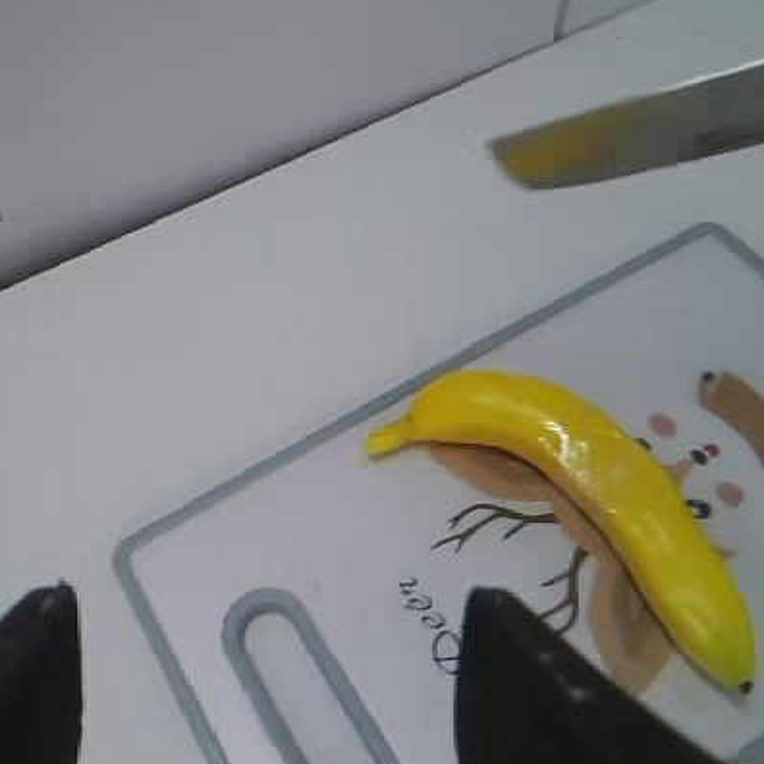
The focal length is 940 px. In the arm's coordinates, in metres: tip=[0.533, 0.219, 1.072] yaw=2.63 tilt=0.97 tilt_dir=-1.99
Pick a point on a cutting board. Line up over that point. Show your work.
Cutting board: pixel (298, 593)
Spot straight below the gripper: below the picture
Error right in the picture ≈ -0.018 m
Error up in the picture ≈ 0.136 m
Picture right, in the arm's axes = (cos(yaw), sin(yaw)) = (cos(2.63), sin(2.63)) = (-0.872, 0.490)
Picture up, in the arm's axes = (-sin(yaw), cos(yaw)) = (-0.490, -0.872)
Move = error right × picture right + error up × picture up = -0.018 × (-0.872, 0.490) + 0.136 × (-0.490, -0.872) = (-0.051, -0.127) m
New position = tip + move = (0.533, 0.219) + (-0.051, -0.127) = (0.482, 0.092) m
Length of the move = √((-0.051)² + (-0.127)²) = 0.137 m
Lined up already (within 0.02 m)? 0.137 ≥ 0.02, so no
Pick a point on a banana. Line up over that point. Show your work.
Banana: pixel (529, 417)
Spot straight below the gripper: below the picture
Error right in the picture ≈ 0.092 m
Error up in the picture ≈ 0.200 m
Picture right, in the arm's axes = (cos(yaw), sin(yaw)) = (cos(2.63), sin(2.63)) = (-0.872, 0.490)
Picture up, in the arm's axes = (-sin(yaw), cos(yaw)) = (-0.490, -0.872)
Move = error right × picture right + error up × picture up = 0.092 × (-0.872, 0.490) + 0.200 × (-0.490, -0.872) = (-0.178, -0.129) m
New position = tip + move = (0.533, 0.219) + (-0.178, -0.129) = (0.355, 0.090) m
Length of the move = √((-0.178)² + (-0.129)²) = 0.220 m
Lined up already (within 0.02 m)? 0.220 ≥ 0.02, so no
